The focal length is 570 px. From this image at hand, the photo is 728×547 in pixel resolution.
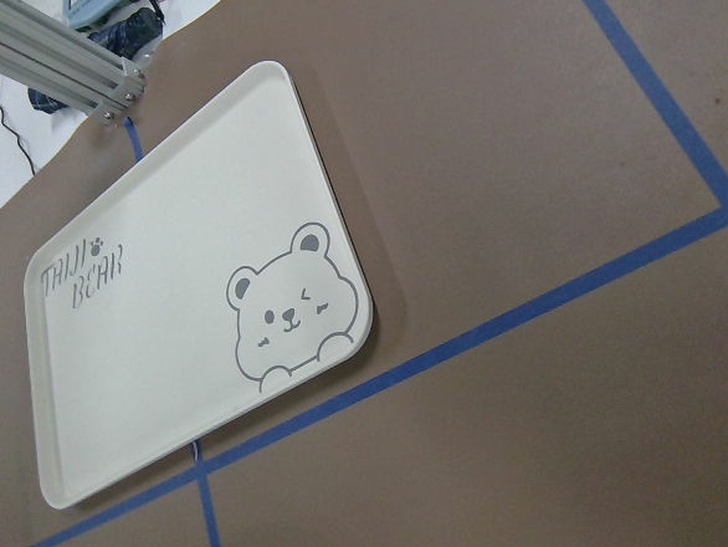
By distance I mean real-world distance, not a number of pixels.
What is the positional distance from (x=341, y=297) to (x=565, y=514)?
7.42 inches

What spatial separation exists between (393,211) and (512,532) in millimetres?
206

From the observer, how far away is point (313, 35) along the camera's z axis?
0.463m

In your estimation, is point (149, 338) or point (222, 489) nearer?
point (222, 489)

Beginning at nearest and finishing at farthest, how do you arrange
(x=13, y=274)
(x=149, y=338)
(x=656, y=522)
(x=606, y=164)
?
(x=656, y=522) → (x=606, y=164) → (x=149, y=338) → (x=13, y=274)

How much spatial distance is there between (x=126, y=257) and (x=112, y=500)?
0.698ft

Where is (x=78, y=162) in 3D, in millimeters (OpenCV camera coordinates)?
(-307, -120, 615)

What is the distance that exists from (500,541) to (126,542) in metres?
0.316

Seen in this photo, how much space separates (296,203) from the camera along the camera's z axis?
437 millimetres

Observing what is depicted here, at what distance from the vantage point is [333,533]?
0.368 meters

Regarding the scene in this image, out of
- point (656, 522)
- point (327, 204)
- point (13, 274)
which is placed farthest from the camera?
point (13, 274)

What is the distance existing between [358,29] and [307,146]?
0.320ft

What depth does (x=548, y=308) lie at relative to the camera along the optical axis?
323 millimetres

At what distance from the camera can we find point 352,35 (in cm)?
44.1

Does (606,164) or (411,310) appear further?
(411,310)

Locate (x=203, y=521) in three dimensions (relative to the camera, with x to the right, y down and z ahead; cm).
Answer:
(-11.9, 18.4, 42.7)

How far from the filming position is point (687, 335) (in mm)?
285

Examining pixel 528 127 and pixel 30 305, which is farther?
pixel 30 305

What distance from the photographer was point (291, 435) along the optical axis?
15.73 inches

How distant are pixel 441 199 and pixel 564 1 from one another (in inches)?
5.59

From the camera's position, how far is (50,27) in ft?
1.638

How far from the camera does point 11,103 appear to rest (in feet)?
3.175

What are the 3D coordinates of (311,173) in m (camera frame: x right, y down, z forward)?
(-0.040, -0.076, 0.435)
